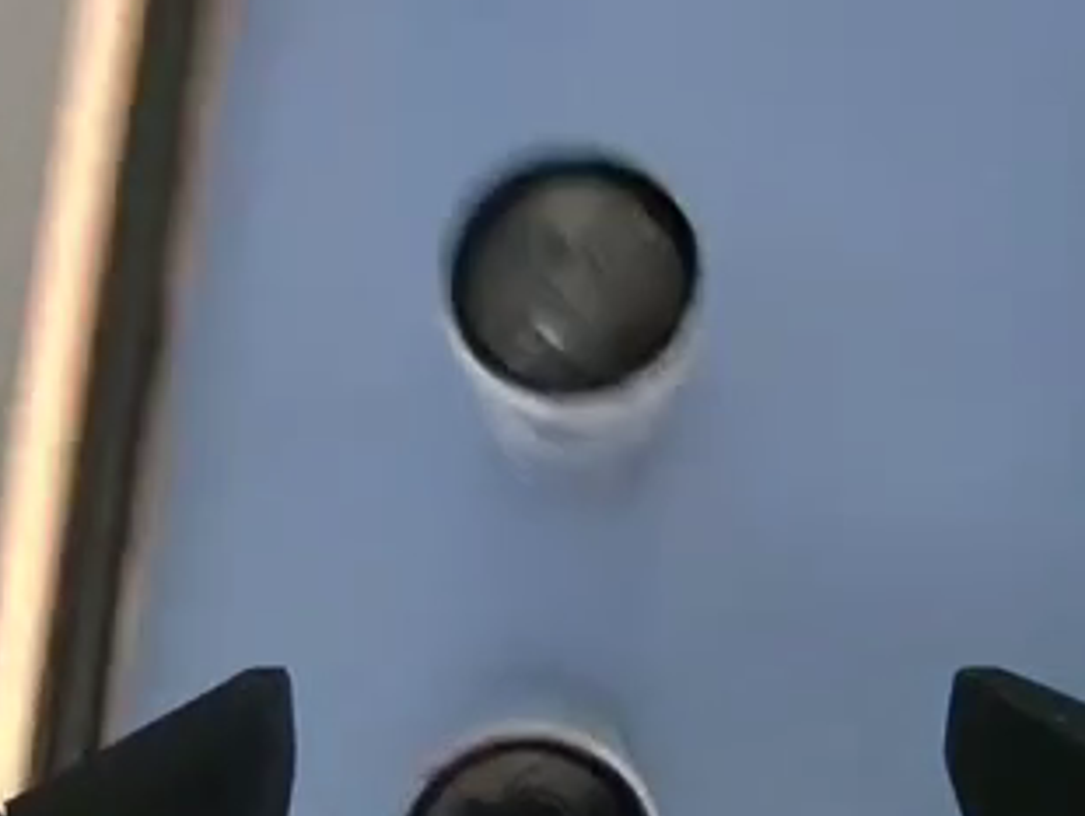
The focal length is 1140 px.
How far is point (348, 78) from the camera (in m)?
0.398
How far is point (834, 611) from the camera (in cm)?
37.6
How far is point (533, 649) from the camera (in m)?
0.378
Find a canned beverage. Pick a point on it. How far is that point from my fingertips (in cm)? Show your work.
Where the fingertips would meet: at (622, 717), depth ~ 11.0 cm
Canned beverage: at (572, 267), depth ~ 23.2 cm
Ahead = object depth - fingertip depth = 23.2 - 11.0 = 12.2 cm
Right of the fingertips ~ 0.1 cm
Down from the fingertips ~ -7.0 cm
Distance = sqrt(ahead**2 + right**2 + down**2) = sqrt(12.2**2 + 0.1**2 + (-7.0)**2) = 14.1 cm
